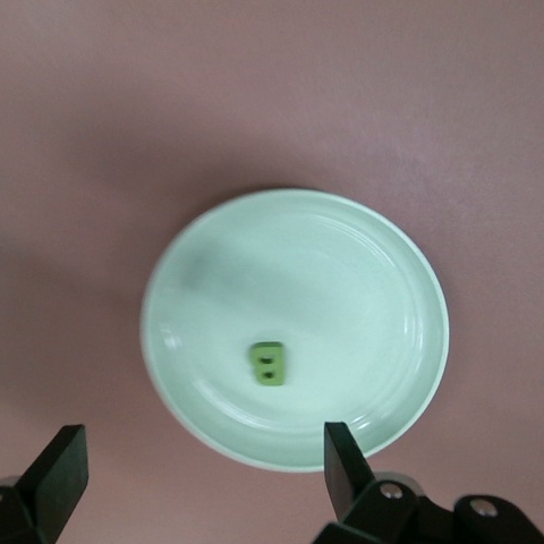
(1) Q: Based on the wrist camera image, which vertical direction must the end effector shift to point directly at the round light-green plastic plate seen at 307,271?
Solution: For the jaws to point directly at the round light-green plastic plate seen at 307,271, the camera frame direction is up.
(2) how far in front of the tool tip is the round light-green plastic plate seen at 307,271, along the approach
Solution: Projected onto the approach axis, the distance from the fingertips to the round light-green plastic plate seen at 307,271 comes to 0.13 metres.
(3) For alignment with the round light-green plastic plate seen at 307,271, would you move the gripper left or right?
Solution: For alignment with the round light-green plastic plate seen at 307,271, the direction of travel is right.
